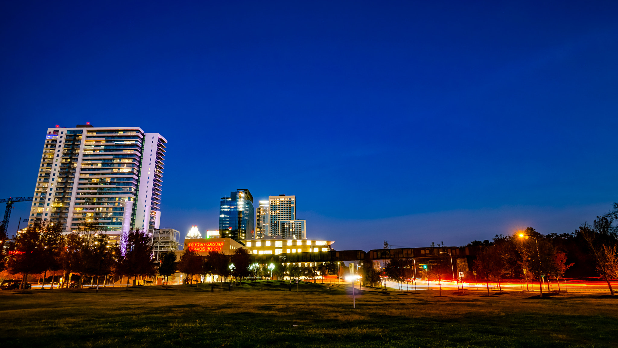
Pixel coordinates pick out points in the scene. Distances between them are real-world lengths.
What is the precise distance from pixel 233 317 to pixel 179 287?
2259 inches

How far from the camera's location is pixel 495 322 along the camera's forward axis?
2214cm

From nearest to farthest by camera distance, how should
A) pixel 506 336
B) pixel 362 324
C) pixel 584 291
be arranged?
pixel 506 336 < pixel 362 324 < pixel 584 291

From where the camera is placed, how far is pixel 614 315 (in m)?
24.7

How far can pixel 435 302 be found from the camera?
132ft

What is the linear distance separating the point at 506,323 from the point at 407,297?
3511cm

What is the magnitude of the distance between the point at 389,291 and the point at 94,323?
67.8m

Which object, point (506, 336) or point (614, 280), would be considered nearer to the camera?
point (506, 336)

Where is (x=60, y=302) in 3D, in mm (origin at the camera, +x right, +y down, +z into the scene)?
(-24795, 12827, 33000)

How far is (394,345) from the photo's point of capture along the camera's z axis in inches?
563

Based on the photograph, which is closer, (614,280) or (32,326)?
(32,326)

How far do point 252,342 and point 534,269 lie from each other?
50.4m

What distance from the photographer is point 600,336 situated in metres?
17.2

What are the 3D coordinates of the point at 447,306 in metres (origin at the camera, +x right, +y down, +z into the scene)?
(14.49, 13.83, 34.53)

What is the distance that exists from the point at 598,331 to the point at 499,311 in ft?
36.5

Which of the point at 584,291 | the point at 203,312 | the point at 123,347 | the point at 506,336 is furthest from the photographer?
the point at 584,291

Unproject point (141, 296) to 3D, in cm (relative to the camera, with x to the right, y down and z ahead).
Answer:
(-2365, 1733, 4678)

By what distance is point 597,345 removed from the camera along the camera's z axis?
14.9 m

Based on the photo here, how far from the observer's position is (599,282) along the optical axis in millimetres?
77000

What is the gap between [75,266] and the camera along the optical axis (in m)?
62.3

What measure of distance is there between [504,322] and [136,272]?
60.9 metres

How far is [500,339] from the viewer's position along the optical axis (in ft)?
52.2

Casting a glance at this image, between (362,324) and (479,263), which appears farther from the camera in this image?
(479,263)
